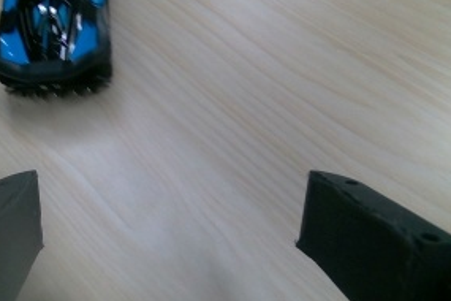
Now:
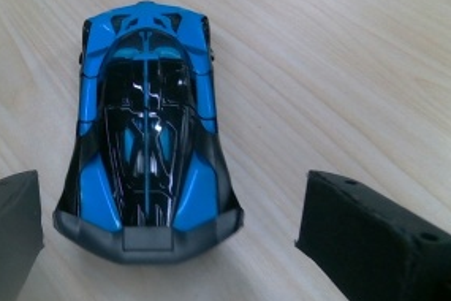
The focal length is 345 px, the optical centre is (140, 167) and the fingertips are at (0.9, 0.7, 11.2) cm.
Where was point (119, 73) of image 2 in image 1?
out of view
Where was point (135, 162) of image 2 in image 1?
[39, 26]
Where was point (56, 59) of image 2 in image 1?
out of view
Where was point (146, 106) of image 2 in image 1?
out of view
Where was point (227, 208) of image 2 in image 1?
[102, 43]
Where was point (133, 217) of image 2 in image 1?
[38, 57]
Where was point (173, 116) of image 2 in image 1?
out of view
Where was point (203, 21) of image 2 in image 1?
out of view
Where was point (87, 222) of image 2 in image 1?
[4, 59]
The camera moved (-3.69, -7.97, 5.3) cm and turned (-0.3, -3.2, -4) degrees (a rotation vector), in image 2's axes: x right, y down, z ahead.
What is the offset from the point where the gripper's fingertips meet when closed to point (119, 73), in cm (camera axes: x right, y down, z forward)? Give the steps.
Same point in image 1: out of view, so can't triangulate
Depth ≈ 15.7 cm
Right of the camera = (x - centre x) · depth / focal length = (119 - 140) · 15.7 / 345 = -1.0 cm
Down from the camera = (y - centre y) · depth / focal length = (73 - 167) · 15.7 / 345 = -4.3 cm
Offset = (right, down, depth) - fingertips = (-1.0, -4.3, 15.7) - (0.9, 0.7, 11.2) = (-1.9, -5.0, 4.5) cm
If I closed now, would that point be between the fingertips? no
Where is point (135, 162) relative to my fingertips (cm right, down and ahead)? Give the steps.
Same point in image 1: (39, 26)
Lens distortion: small
Without the rotation = (39, 26) rotated by (0.3, 3.2, 4) degrees = (69, 20)
Disparity in y = 20 - 162 = -142 px
Pixels from centre = 20 - 167 = -147 px
Depth = (focal length · move down - pixels from centre · move ahead) / disparity = (345 · (-7.97) - (-147) · 5.3) / (-142) = (-2749.65 - (-779.1)) / (-142) = -1970.55 / (-142) = 13.9 cm
Right of the camera = (x - centre x) · depth / focal length = (135 - 140) · 13.9 / 345 = -0.2 cm
Down from the camera = (y - centre y) · depth / focal length = (162 - 167) · 13.9 / 345 = -0.2 cm
Offset = (right, down, depth) - fingertips = (-0.2, -0.2, 13.9) - (0.9, 0.7, 11.2) = (-1.1, -0.9, 2.7) cm
If I closed now, would that point be between the fingertips? no
